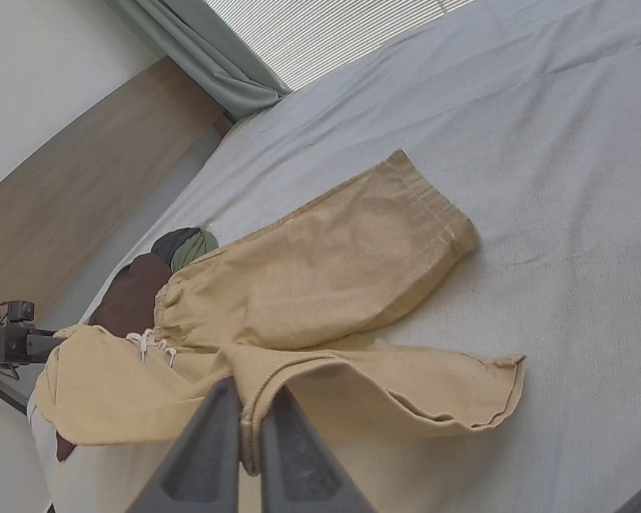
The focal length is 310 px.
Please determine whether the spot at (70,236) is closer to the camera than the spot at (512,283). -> no
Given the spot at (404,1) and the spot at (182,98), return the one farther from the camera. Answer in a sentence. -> Of the two, the spot at (404,1) and the spot at (182,98), the farther is the spot at (182,98).
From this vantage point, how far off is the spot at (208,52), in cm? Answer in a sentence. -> The distance from the camera to the spot at (208,52) is 108.2 centimetres.
